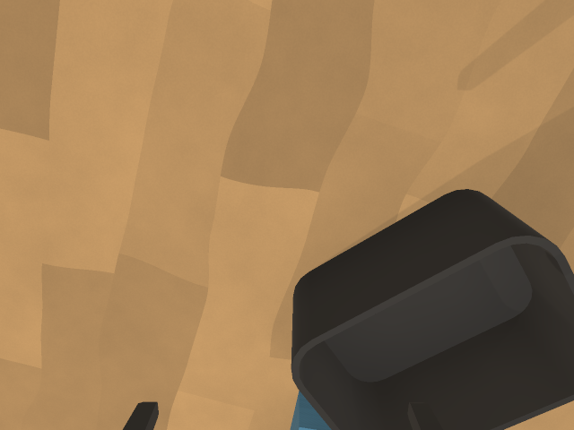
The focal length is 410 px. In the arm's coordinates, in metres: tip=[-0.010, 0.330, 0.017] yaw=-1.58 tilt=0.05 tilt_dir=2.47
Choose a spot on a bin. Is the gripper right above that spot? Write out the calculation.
Bin: at (443, 333)
Going straight down, the gripper lands at: (289, 279)
Error right in the image ≈ 0.089 m
Error up in the image ≈ -0.032 m
Image right, in the arm's axes = (cos(yaw), sin(yaw)) = (cos(-1.58), sin(-1.58)) = (-0.009, -1.000)
Image up, in the arm's axes = (-sin(yaw), cos(yaw)) = (1.000, -0.009)
Move = error right × image right + error up × image up = 0.089 × (-0.009, -1.000) + (-0.032) × (1.000, -0.009) = (-0.033, -0.089) m
New position = tip + move = (-0.010, 0.330) + (-0.033, -0.089) = (-0.043, 0.241) m
Length of the move = √((-0.033)² + (-0.089)²) = 0.095 m
Lined up (within 0.02 m)? 0.095 ≥ 0.02, so no
